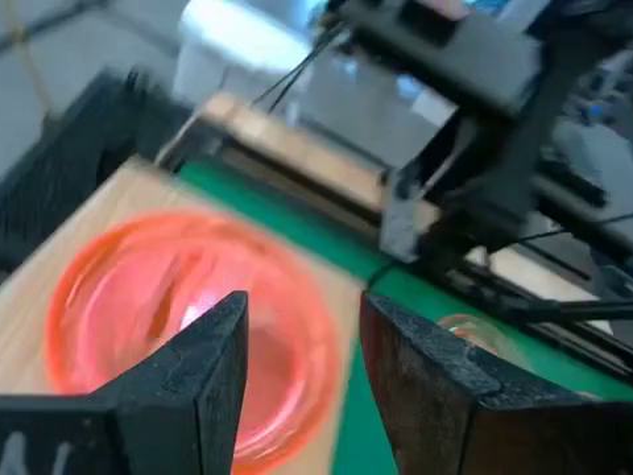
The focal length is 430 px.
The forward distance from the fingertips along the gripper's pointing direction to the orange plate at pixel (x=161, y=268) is 11 centimeters.
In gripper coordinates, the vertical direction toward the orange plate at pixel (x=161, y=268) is down.
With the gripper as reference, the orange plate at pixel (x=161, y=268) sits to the left.
